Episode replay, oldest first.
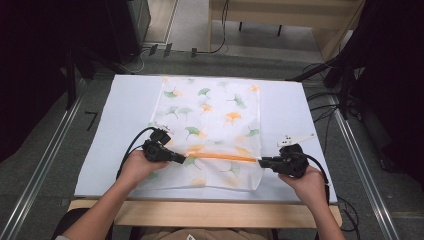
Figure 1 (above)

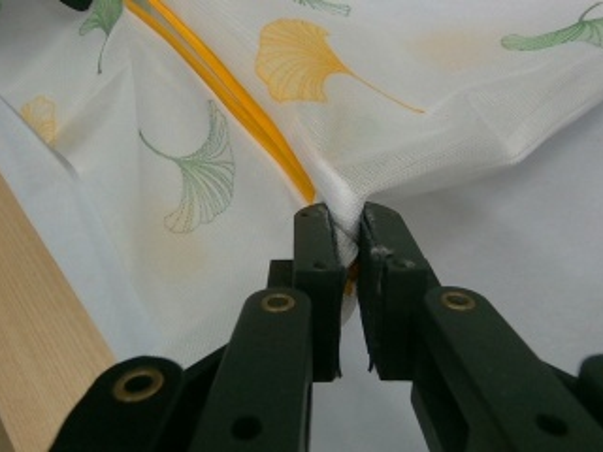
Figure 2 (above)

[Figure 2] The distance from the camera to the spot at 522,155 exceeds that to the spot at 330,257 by 7.0 cm.
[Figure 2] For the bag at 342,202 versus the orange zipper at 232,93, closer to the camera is the bag.
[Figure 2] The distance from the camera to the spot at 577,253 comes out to 14.1 cm.
